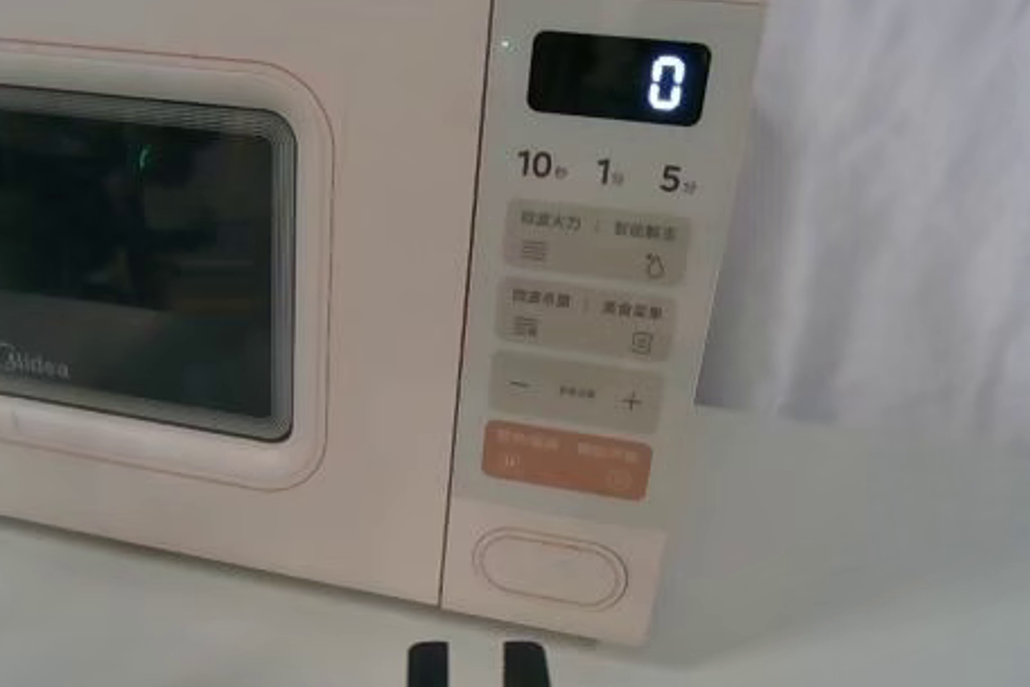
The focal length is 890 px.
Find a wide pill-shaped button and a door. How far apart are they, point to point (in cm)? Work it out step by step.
Wide pill-shaped button: pixel (554, 566), depth ≈ 33.3 cm
Door: pixel (28, 247), depth ≈ 34.3 cm
Gap in the image plane ≈ 23.5 cm
Depth gap = 34.3 - 33.3 = 1.0 cm
Straight-line distance = sqrt(gap in the image plane^2 + depth gap^2) = sqrt(23.5^2 + 1.0^2) = 23.5 cm
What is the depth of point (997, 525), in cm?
47.1
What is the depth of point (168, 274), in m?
0.334
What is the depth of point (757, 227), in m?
0.629
